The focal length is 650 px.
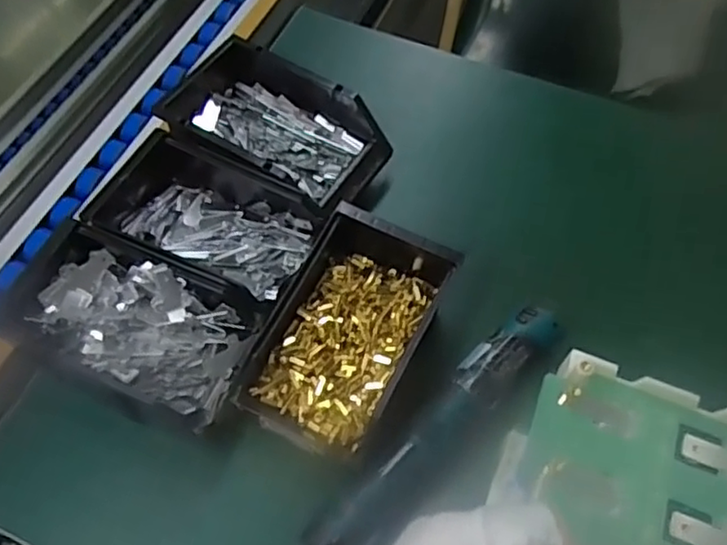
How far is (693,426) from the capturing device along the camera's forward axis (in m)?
0.353

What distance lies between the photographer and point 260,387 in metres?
0.460

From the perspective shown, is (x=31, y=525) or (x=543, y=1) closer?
(x=31, y=525)

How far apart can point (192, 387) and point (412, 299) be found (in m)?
0.181

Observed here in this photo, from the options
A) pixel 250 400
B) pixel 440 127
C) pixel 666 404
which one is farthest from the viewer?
pixel 440 127

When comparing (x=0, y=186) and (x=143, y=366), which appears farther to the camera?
(x=0, y=186)

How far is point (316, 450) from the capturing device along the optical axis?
442 millimetres

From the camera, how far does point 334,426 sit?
0.450 meters

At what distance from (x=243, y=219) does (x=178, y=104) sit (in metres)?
0.125

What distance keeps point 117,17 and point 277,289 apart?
90.8 cm

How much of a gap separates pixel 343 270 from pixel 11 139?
2.582 ft

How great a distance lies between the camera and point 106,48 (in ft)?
3.758

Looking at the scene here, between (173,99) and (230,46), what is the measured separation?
8.1 cm

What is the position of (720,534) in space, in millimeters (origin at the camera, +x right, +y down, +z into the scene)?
(174, 128, 326)

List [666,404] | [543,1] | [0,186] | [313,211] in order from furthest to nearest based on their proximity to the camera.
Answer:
[543,1] > [0,186] > [313,211] > [666,404]

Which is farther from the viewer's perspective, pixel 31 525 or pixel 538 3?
pixel 538 3

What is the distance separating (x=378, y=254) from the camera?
532mm

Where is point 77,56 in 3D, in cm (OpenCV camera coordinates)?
(-51.0, -38.4, 112.2)

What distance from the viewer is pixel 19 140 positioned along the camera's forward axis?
40.63 inches

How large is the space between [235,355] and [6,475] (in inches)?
7.53

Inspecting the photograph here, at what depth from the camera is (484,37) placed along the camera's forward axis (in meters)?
2.072

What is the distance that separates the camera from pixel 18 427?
46.2 centimetres

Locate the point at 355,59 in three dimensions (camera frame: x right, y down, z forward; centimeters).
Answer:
(-0.9, -22.9, 69.8)
